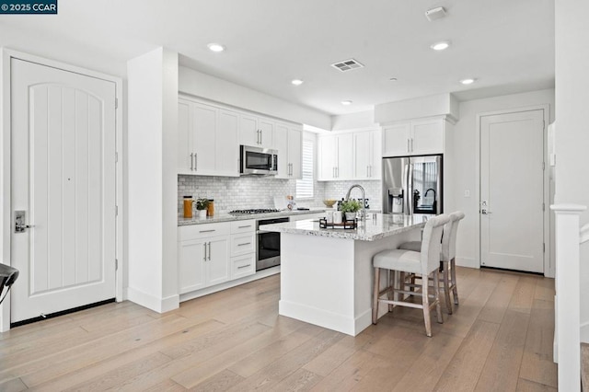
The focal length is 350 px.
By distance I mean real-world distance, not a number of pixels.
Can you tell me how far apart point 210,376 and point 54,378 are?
3.27 ft

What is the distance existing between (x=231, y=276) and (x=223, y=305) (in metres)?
0.66

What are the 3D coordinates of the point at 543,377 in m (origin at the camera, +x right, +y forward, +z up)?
(1.59, 2.23, -1.16)

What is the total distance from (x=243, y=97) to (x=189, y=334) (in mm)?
3155

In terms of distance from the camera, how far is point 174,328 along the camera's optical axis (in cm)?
305

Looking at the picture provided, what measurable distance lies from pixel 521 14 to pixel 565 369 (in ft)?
8.64

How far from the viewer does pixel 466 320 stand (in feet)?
10.6

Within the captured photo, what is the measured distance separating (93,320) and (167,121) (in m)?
2.02

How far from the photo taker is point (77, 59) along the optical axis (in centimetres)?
348

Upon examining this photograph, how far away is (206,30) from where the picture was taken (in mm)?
3129

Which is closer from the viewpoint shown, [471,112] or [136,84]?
[136,84]

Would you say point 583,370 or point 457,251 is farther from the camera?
point 457,251

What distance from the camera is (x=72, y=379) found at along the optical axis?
7.30 ft

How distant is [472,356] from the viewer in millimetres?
2521

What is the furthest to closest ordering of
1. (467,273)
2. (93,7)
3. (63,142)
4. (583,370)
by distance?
(467,273) > (63,142) > (93,7) > (583,370)

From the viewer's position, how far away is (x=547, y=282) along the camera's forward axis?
15.2 ft

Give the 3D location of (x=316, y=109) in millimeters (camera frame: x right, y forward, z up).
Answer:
(383, 6164, 1541)

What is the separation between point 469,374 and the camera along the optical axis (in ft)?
7.45

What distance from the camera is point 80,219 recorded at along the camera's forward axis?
11.4ft

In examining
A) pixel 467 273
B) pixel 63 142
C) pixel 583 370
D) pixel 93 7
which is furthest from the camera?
pixel 467 273

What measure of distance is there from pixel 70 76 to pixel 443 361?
13.5 ft

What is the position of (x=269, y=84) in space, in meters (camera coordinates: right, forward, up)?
(-0.34, 4.71, 1.52)
